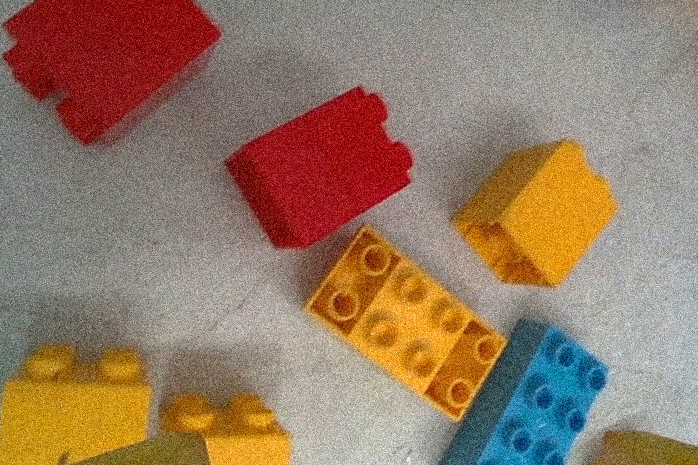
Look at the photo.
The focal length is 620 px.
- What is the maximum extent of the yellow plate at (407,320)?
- Looks like 2.4 in.
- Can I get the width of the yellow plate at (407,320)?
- I'd put it at 1.2 in.
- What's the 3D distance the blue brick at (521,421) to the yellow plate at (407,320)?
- About 2.2 in apart.
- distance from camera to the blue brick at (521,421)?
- Close to 8.2 in.
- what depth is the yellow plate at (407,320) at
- Depth: 7.5 in.
